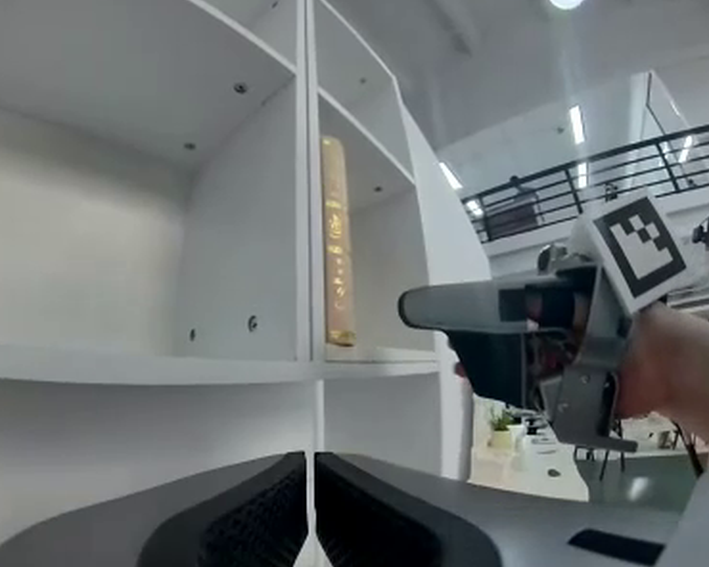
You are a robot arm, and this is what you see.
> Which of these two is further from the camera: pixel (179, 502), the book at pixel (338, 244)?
The book at pixel (338, 244).
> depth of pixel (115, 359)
4.2 inches.
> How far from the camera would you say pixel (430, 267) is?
18.8 inches.
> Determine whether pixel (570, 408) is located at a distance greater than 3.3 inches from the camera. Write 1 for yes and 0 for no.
1
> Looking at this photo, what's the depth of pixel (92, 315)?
10.4 inches.
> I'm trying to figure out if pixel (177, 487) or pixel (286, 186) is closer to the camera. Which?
Pixel (177, 487).
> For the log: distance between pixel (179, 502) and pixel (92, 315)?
13.6 inches.
